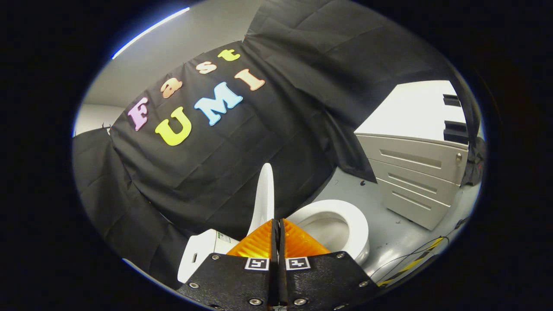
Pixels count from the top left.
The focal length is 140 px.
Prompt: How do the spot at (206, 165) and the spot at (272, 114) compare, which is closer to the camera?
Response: spot at (206, 165)

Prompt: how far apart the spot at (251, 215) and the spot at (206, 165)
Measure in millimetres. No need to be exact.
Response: 590

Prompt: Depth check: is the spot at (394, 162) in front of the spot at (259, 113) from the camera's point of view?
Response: yes

